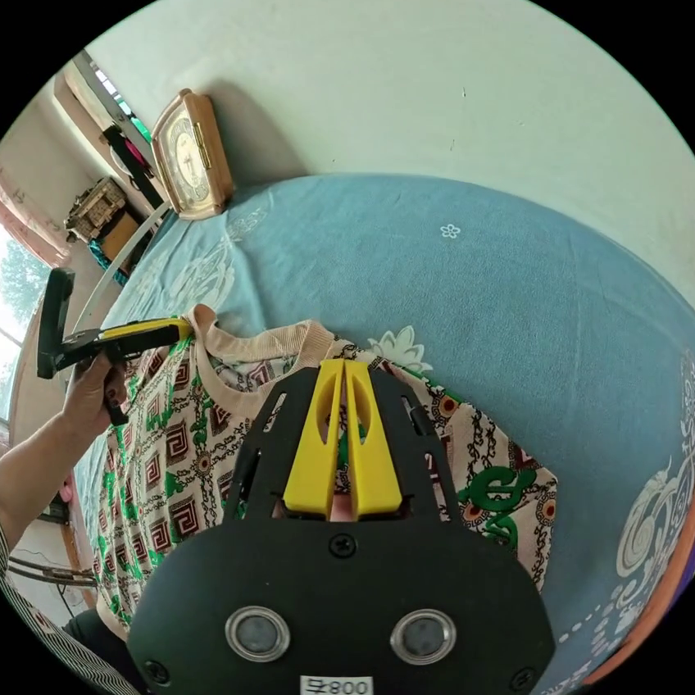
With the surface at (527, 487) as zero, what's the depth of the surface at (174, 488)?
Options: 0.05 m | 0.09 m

0.09 m

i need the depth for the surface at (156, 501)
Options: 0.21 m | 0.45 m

0.21 m

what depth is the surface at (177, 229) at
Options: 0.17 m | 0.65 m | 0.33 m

0.65 m

